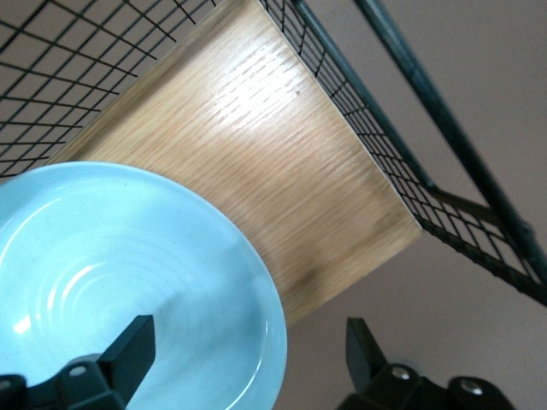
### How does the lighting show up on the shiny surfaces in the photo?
Overhead light leaves bright reflections on the glossy surfaces.

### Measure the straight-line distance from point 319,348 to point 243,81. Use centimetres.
30.4

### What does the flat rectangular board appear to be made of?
It appears to be made of wood or a wood-look material with a light grain.

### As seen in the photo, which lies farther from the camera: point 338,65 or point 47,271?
point 47,271

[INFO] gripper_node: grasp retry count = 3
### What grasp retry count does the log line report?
3 retries

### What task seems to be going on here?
The gripper seems to be moving or positioning a blue plate near a dark wire rack, though the exact step isn't clear.

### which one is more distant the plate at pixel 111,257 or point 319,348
point 319,348

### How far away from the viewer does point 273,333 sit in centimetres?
17.0

